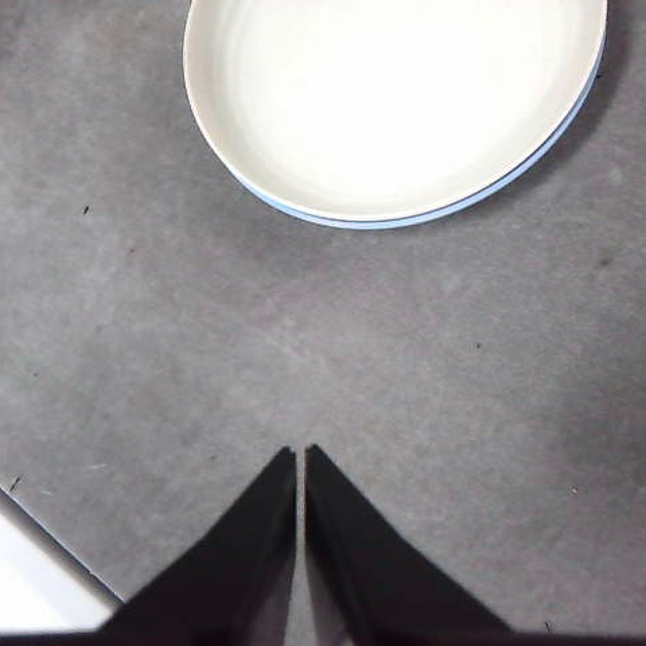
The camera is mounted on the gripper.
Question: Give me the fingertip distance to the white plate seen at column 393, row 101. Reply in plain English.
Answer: The Euclidean distance from the gripper fingertips to the white plate seen at column 393, row 101 is 0.237 m.

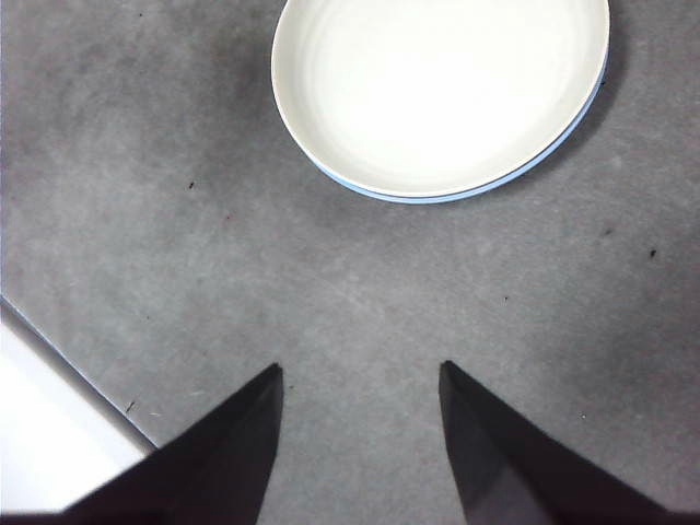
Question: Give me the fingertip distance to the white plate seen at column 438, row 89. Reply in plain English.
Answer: The Euclidean distance from the gripper fingertips to the white plate seen at column 438, row 89 is 0.244 m.

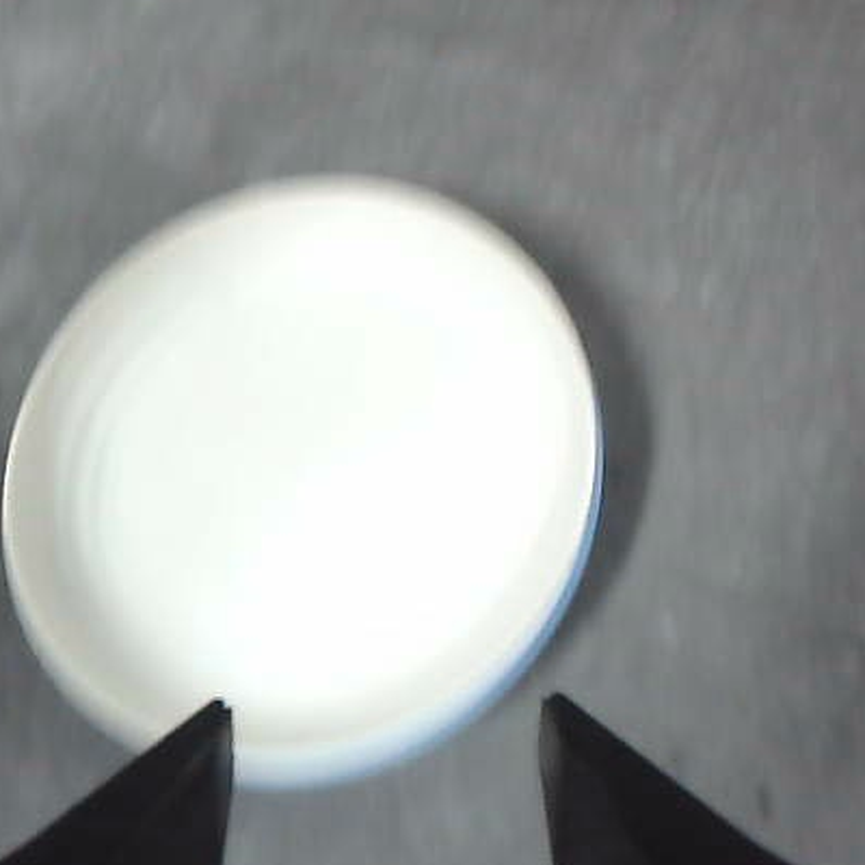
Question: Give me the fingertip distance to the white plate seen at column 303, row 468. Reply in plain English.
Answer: The Euclidean distance from the gripper fingertips to the white plate seen at column 303, row 468 is 0.224 m.

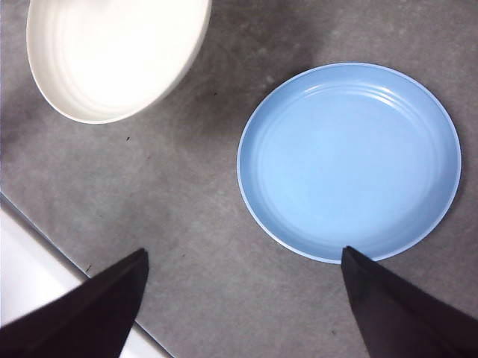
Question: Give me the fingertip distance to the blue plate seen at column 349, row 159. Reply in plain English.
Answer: The Euclidean distance from the gripper fingertips to the blue plate seen at column 349, row 159 is 0.236 m.

